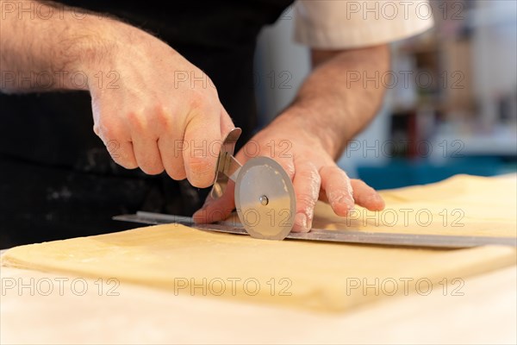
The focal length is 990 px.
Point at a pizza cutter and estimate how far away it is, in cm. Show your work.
Position in the image: (257, 191)
Endpoints: (222, 143), (287, 235)
Apparent size = √((287 − 222)² + (235 − 143)²) = 113 px
True size ≈ 8.3 cm
Distance from the camera = focal length × true size ÷ apparent size = 990 × 8.3 ÷ 113 = 72.7 cm
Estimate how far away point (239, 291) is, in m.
0.58
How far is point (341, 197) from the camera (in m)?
0.80
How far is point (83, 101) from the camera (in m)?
0.99
